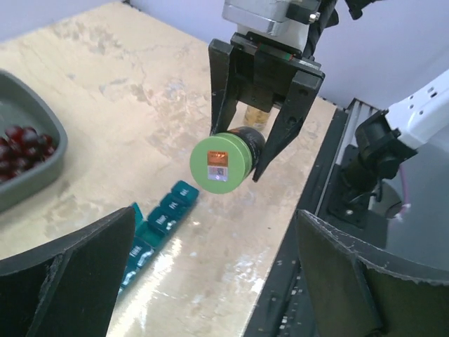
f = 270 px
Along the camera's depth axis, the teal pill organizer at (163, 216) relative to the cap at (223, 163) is farther.
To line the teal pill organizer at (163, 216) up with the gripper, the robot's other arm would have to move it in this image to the right.
